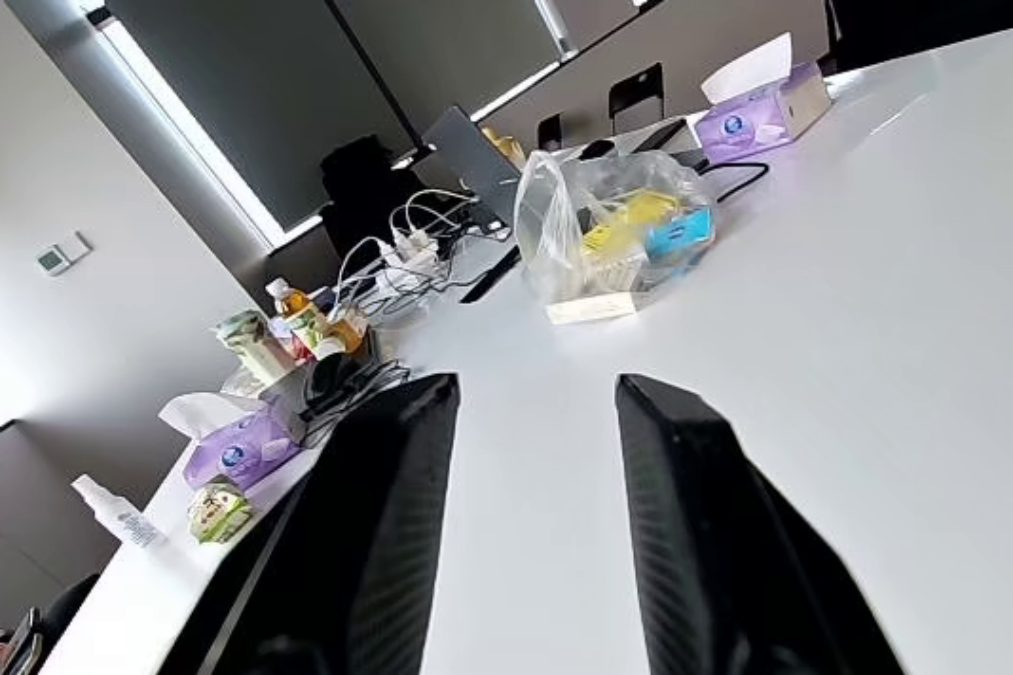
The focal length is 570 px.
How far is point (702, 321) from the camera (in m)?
0.447
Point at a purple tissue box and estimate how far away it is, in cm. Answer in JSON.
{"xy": [767, 116], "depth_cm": 67.0}
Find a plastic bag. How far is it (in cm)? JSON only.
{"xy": [611, 224], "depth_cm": 56.0}
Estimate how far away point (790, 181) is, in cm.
59.0
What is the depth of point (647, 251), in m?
0.537
